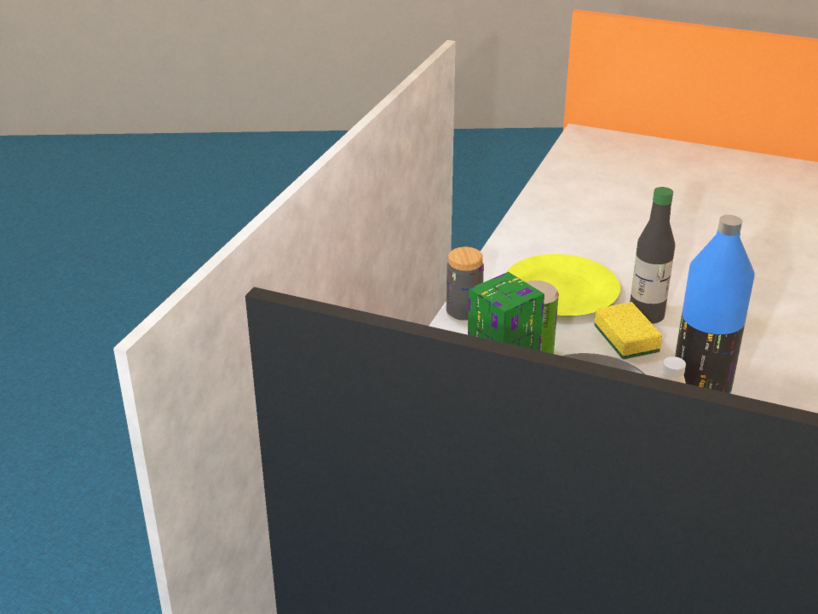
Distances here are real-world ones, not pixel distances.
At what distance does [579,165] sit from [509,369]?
1.290m

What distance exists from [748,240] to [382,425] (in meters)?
1.094

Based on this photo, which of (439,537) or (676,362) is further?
(676,362)

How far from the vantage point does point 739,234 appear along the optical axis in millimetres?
1473

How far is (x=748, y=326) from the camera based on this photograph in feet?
5.945

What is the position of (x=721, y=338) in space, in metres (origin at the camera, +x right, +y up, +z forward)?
(0.435, -0.043, 1.524)

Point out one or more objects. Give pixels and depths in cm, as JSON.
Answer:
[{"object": "jar", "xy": [462, 279], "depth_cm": 177.8}]

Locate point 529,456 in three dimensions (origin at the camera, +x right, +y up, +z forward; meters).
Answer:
(0.128, -0.158, 1.160)

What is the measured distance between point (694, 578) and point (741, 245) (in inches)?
20.20

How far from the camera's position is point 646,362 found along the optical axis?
1729 millimetres

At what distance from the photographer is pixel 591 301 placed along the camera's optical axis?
6.113 feet

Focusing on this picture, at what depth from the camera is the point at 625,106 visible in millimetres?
2427

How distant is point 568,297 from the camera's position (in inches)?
74.02

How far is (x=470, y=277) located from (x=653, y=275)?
0.295 metres

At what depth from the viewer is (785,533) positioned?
3.559 feet

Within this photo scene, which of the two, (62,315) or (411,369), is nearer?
(411,369)

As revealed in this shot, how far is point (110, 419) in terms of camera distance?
3.027 metres
